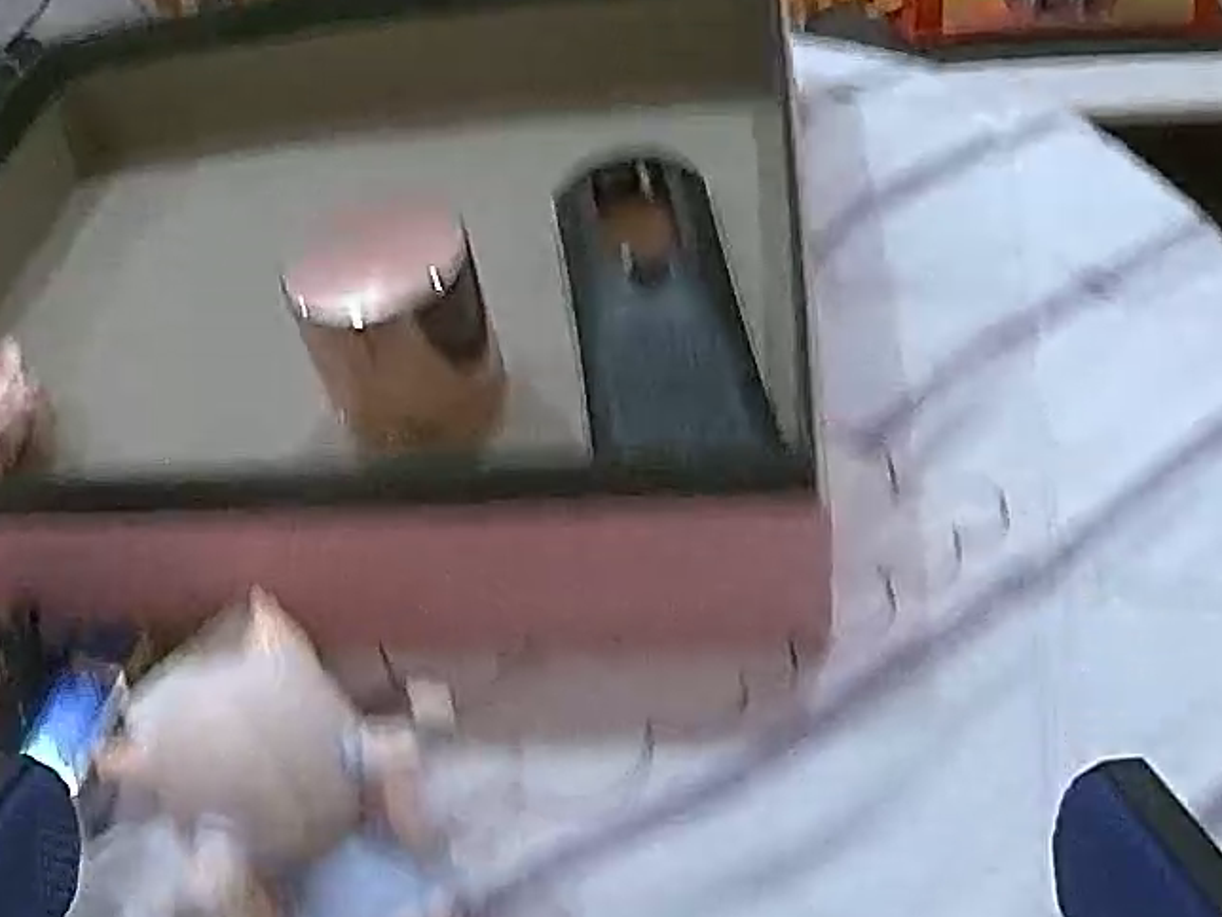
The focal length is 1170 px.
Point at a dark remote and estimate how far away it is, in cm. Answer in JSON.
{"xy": [670, 374], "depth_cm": 28.6}
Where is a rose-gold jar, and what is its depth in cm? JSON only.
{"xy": [386, 297], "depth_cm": 26.4}
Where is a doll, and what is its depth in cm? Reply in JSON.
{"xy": [238, 743], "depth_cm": 19.3}
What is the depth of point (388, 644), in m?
0.26
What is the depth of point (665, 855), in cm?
21.7
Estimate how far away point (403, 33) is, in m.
0.40
